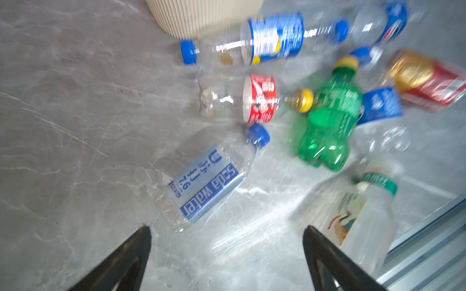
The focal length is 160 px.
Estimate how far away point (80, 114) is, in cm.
24.1
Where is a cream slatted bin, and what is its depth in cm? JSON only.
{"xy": [185, 18], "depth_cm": 23.0}
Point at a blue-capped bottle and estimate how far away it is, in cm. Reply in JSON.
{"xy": [206, 181], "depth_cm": 19.0}
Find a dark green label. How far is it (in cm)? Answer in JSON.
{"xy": [379, 180], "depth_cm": 22.7}
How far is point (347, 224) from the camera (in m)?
0.202
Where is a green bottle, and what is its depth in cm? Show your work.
Location: (332, 118)
Edges: (320, 165), (347, 56)
Apparent span = √((347 − 320)² + (165 − 56)²) = 112 px
Physical span ≈ 16.0 cm
Distance = focal length × physical span ÷ apparent span = 160 × 16.0 ÷ 112 = 22.9 cm
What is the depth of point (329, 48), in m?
0.292
